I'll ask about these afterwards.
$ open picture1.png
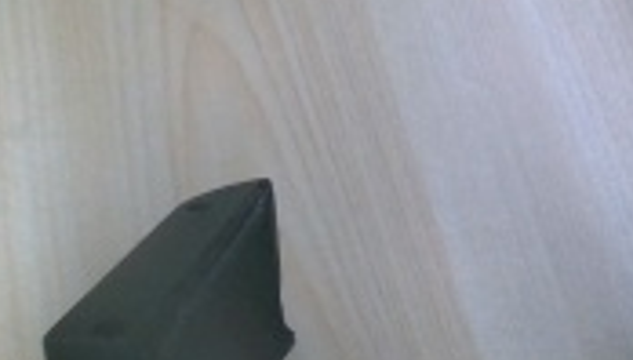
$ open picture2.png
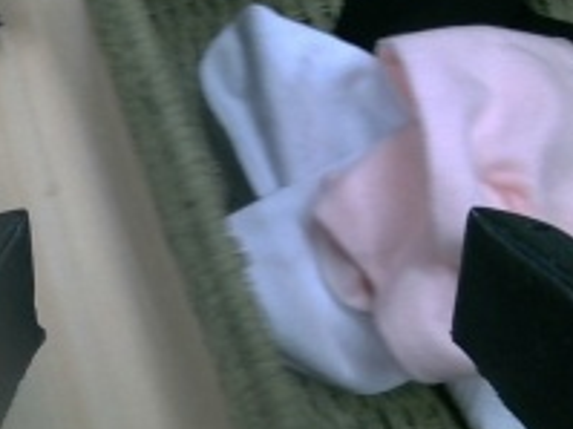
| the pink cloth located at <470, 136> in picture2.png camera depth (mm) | 215 |
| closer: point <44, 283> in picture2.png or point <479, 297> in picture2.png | point <479, 297> in picture2.png |
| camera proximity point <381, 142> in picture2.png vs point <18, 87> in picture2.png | point <381, 142> in picture2.png |
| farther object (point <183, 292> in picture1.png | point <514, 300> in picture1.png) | point <514, 300> in picture1.png |
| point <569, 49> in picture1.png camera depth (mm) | 162 |
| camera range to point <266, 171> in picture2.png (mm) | 244 |
